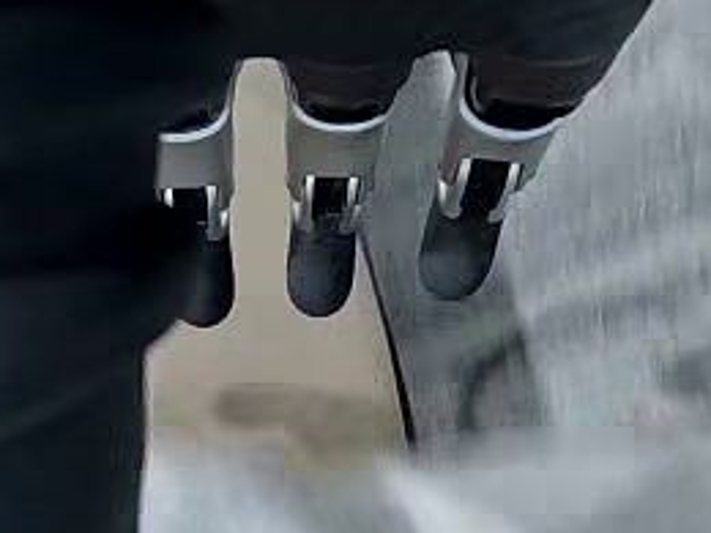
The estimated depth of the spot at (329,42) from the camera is 89 millimetres.
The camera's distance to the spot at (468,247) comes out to 176 millimetres.
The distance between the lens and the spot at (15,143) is 53 millimetres.
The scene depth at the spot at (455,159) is 164 millimetres.
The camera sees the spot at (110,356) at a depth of 63 millimetres.
